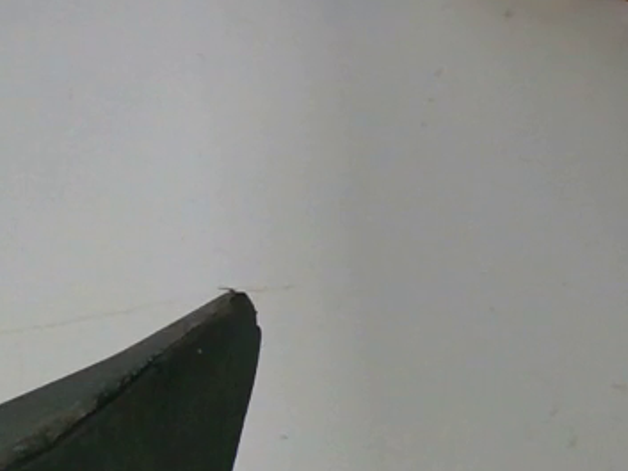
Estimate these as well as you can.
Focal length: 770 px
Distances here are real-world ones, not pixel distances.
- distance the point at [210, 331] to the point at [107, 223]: 0.25 m
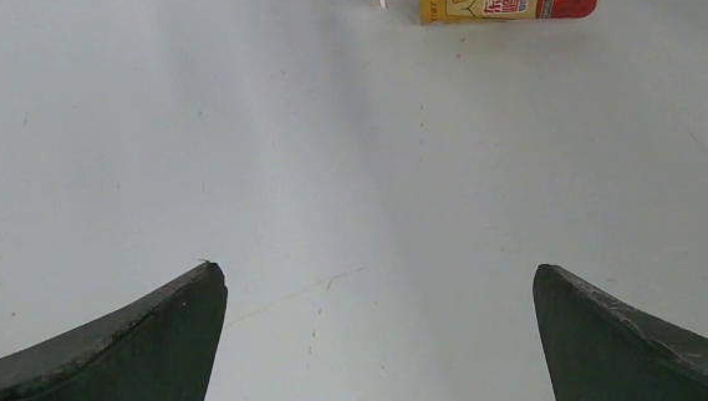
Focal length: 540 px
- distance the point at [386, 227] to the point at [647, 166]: 0.20 m
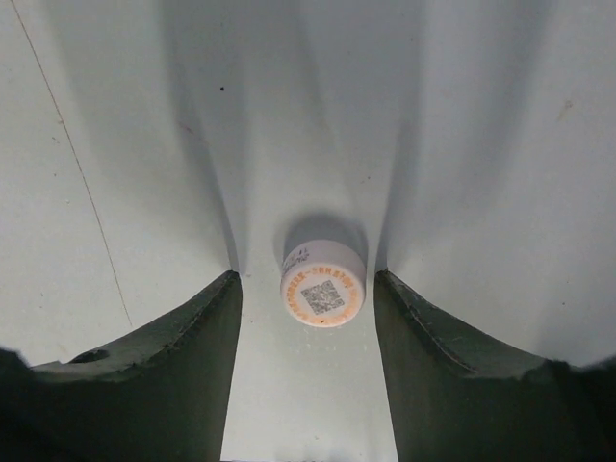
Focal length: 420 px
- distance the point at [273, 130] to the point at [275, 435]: 0.15 m
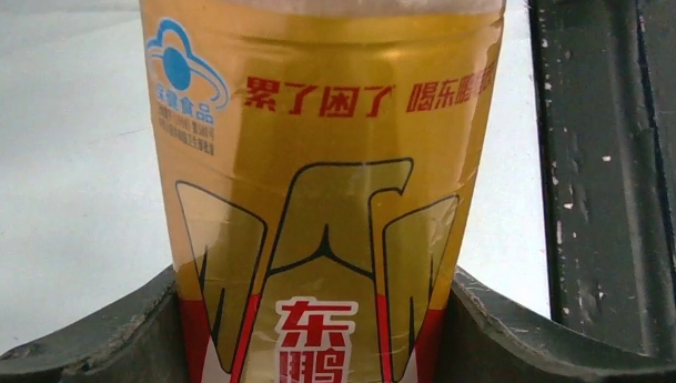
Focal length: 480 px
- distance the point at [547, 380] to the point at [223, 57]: 0.06 m
